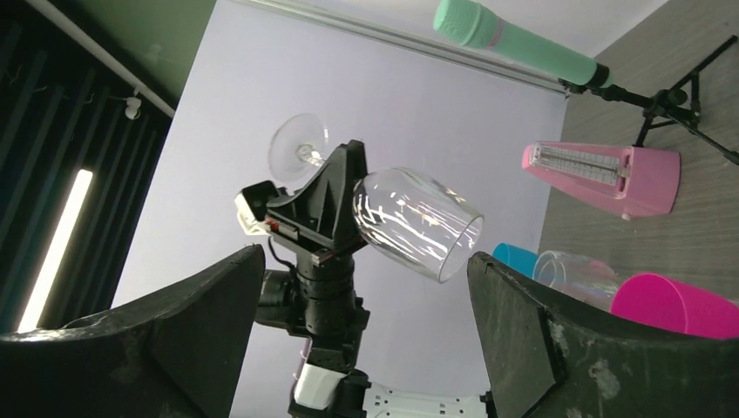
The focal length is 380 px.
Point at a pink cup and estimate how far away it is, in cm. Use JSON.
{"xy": [658, 302], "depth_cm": 34.5}
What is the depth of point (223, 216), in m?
0.897
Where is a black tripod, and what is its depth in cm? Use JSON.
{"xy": [661, 106], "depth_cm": 49.8}
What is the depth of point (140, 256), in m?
0.873
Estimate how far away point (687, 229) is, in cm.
49.0
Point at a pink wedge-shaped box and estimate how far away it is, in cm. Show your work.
Pixel: (622, 178)
Endpoints: (598, 207), (602, 145)
Size in the image = √((602 − 598)² + (207 − 145)²) = 62 px
Physical size ≈ 9.6 cm
Depth = focal length × physical size / size in the image = 380 × 9.6 / 62 = 58.8 cm
